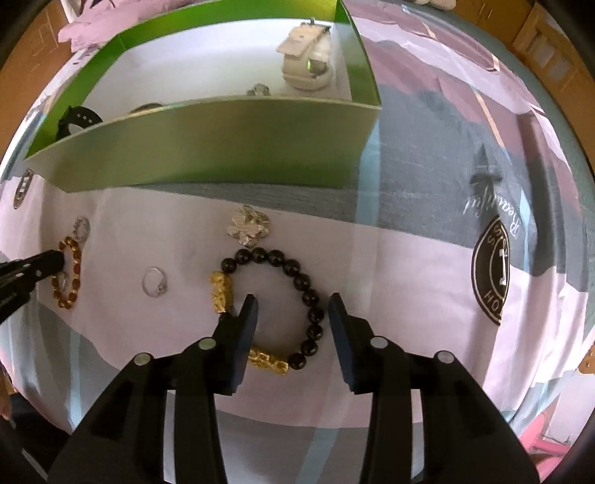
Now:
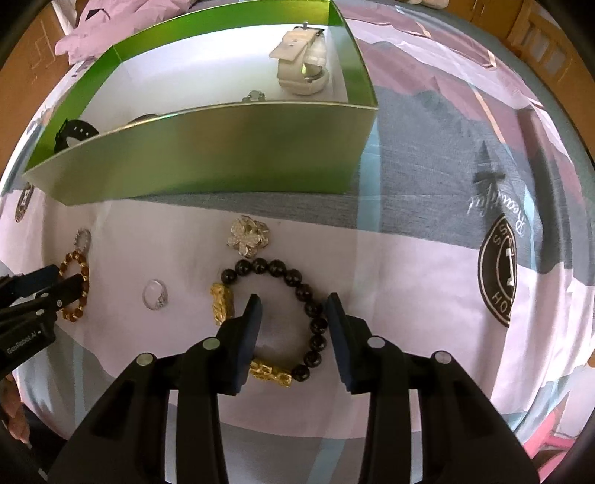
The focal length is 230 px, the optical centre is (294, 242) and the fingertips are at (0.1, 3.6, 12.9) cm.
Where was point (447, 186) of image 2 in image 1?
[444, 185]
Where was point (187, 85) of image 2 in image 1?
[192, 75]
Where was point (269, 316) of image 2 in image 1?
[267, 304]
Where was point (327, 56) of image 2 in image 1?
[332, 53]
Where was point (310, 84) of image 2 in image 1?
[314, 80]
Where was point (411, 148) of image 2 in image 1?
[410, 146]
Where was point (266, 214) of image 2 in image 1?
[266, 205]
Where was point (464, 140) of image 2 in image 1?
[463, 142]
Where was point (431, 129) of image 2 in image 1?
[431, 129]
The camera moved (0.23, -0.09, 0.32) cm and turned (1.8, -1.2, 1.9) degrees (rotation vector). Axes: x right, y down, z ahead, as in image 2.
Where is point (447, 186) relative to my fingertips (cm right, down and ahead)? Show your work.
In image 1: (444, 185)
Lens distortion: too large to triangulate
Estimated depth ≈ 14.0 cm
Right of the camera ≈ 11.5 cm
Down from the camera ≈ -4.2 cm
From the fingertips = (right, down, depth) - fingertips = (11.5, -4.2, 14.0) - (0.1, 3.6, 12.9) = (11.4, -7.8, 1.1) cm
Between the fingers? no
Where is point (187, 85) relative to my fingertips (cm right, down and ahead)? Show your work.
In image 1: (192, 75)
Lens distortion: too large to triangulate
Estimated depth ≈ 17.4 cm
Right of the camera ≈ -10.8 cm
Down from the camera ≈ -16.0 cm
From the fingertips = (right, down, depth) - fingertips = (-10.8, -16.0, 17.4) - (0.1, 3.6, 12.9) = (-10.9, -19.6, 4.5) cm
Between the fingers? no
